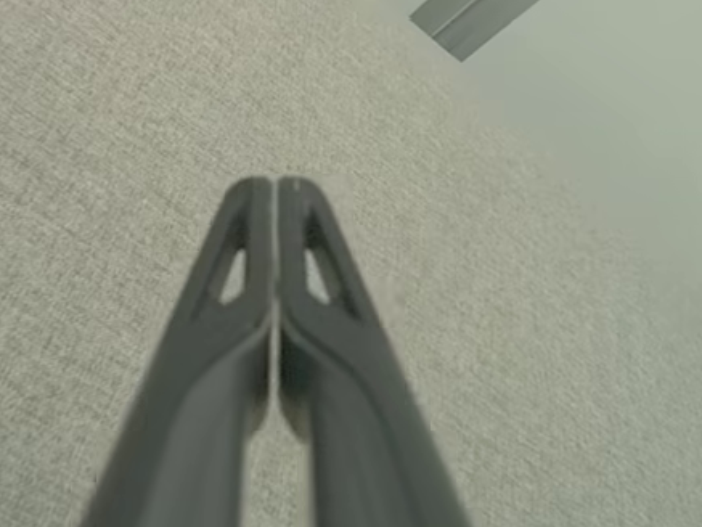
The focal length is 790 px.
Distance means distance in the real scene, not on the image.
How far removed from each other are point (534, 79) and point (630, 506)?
0.565 m

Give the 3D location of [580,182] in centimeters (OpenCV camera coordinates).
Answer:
(13.5, -4.9, 47.9)

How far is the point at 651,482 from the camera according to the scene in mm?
337

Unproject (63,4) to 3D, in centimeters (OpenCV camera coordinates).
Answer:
(-9.1, -8.3, 23.3)

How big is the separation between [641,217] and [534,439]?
0.675 m

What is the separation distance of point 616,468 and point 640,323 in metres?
0.110

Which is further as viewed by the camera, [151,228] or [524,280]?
[524,280]

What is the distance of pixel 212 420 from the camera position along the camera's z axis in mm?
70

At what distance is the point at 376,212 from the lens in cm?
29.5

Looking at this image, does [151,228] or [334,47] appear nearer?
[151,228]

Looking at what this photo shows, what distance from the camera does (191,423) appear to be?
6.8 centimetres

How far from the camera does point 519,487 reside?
27.7 cm

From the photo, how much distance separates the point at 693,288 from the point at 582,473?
0.847 feet

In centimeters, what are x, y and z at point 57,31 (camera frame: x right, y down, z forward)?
(-9.0, -7.1, 22.6)

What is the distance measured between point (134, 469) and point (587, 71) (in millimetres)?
797

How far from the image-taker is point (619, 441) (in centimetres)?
33.6

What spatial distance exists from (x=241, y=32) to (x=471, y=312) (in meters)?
0.139

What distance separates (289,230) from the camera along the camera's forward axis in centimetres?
9.0

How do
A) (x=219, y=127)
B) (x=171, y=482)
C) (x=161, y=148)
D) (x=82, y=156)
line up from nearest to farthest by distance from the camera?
(x=171, y=482)
(x=82, y=156)
(x=161, y=148)
(x=219, y=127)

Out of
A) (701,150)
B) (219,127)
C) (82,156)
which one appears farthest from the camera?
(701,150)

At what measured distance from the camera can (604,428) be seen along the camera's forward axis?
1.096 feet

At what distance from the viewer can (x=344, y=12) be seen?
38.0cm

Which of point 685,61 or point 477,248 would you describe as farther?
point 685,61
